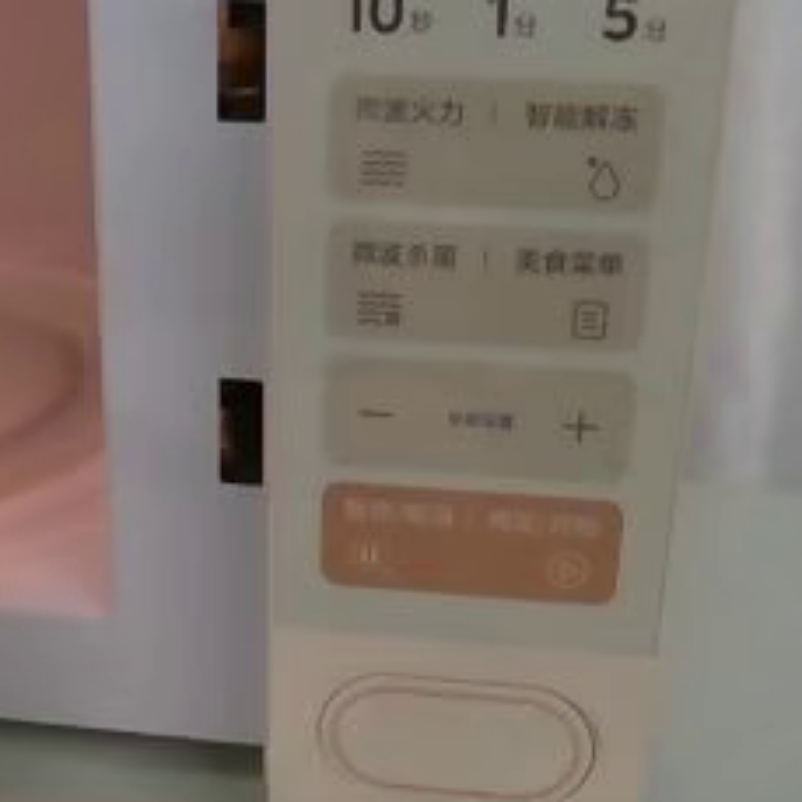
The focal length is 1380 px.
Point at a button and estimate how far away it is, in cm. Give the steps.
Location: (397, 733)
Opposite edges: (320, 728), (592, 749)
Apparent size = √((592 - 320)² + (749 - 728)²) = 273 px
True size ≈ 5.8 cm
Distance = focal length · true size / apparent size = 1380 · 5.8 / 273 = 29.3 cm
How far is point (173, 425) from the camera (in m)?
0.276
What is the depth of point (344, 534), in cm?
27.8
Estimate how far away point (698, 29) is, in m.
0.234
